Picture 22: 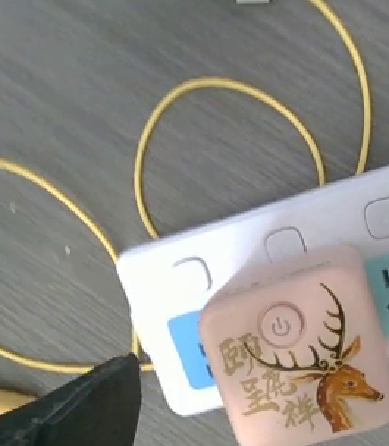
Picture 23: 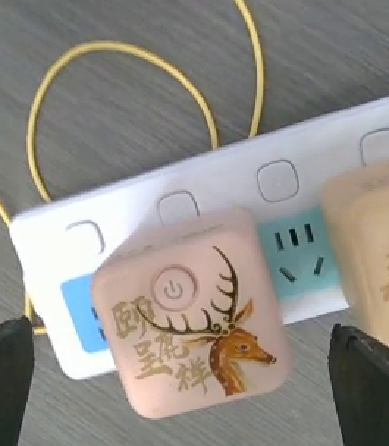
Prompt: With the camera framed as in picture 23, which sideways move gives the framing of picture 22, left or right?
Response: left

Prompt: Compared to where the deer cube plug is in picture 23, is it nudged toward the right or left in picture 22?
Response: right

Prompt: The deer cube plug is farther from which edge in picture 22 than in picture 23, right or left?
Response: left

